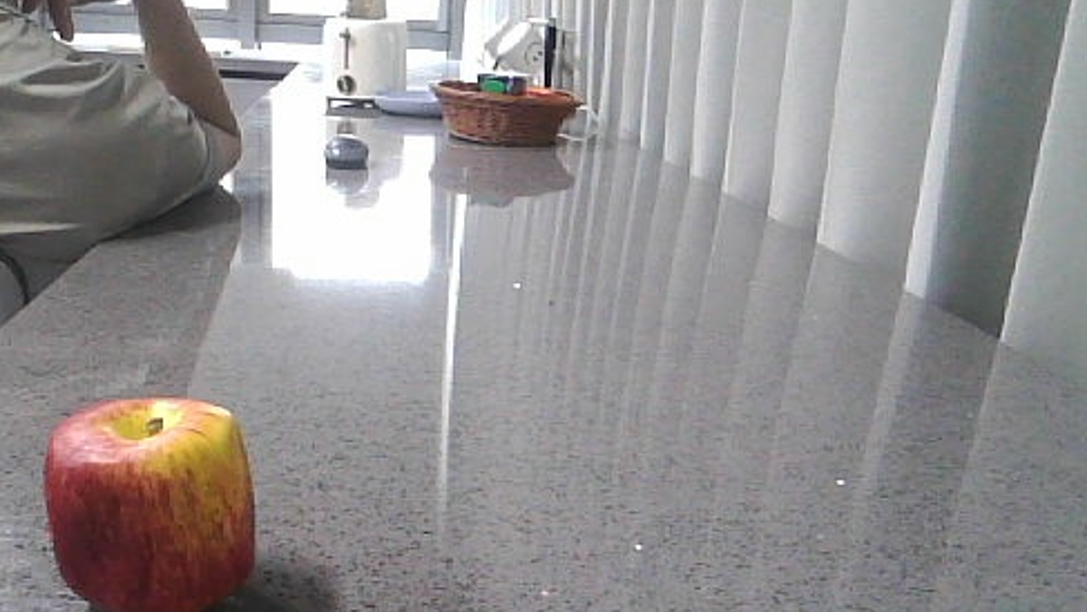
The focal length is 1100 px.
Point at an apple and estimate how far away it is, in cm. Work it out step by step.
Position in the image: (150, 508)
Endpoints: (48, 515), (253, 505)
Size in the image = sqrt((253 - 48)**2 + (515 - 505)**2) = 205 px
Real size ~ 6.5 cm
Depth = focal length * real size / size in the image = 1100 * 6.5 / 205 = 34.9 cm
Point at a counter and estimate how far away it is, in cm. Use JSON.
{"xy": [693, 479], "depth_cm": 51.0}
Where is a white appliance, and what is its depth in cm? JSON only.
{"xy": [362, 56], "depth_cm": 219.3}
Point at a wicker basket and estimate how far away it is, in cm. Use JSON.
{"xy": [507, 117], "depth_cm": 173.1}
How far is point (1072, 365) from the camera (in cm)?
72.9
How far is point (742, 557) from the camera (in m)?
0.439
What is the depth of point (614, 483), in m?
0.500
